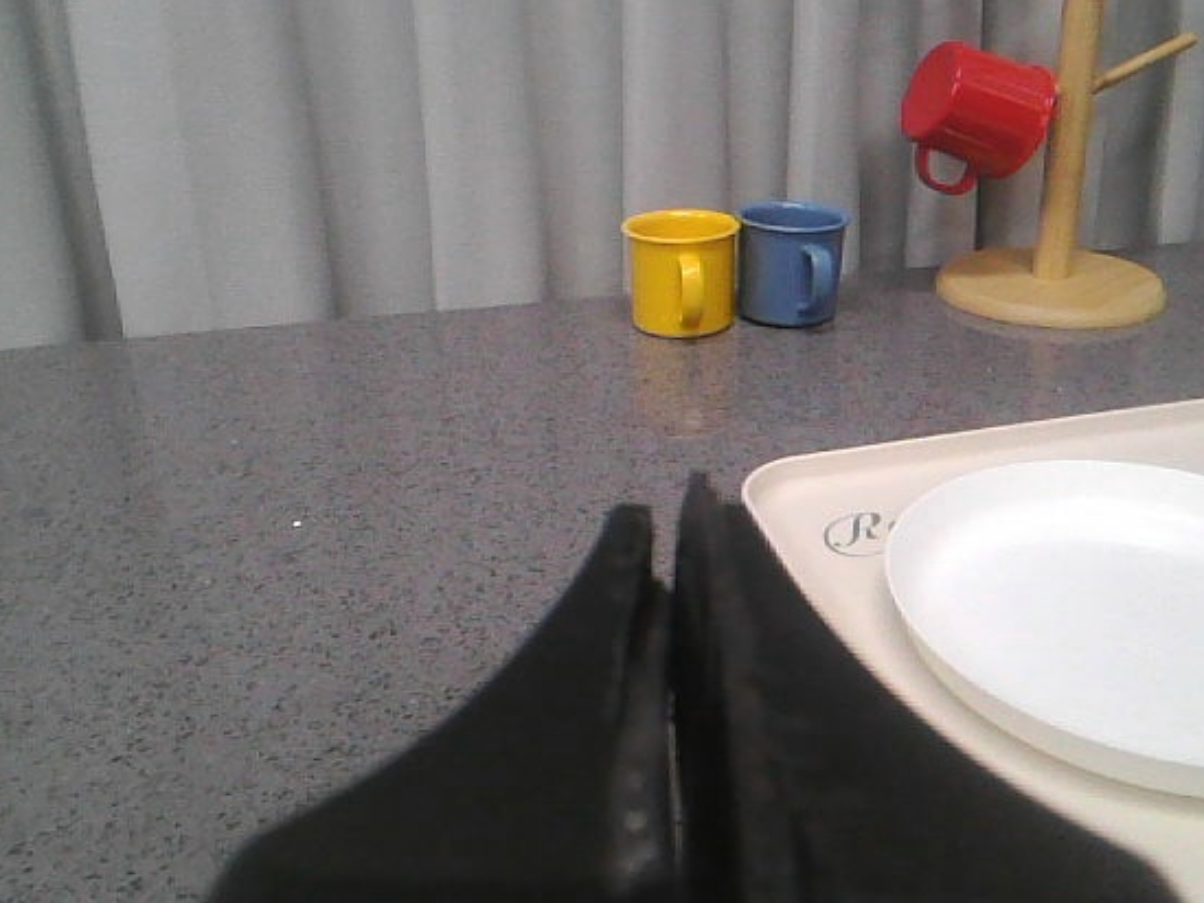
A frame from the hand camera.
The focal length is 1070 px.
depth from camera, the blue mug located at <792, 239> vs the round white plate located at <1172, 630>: farther
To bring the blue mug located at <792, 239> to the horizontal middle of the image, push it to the left.
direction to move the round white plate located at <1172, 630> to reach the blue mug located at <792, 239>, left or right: left
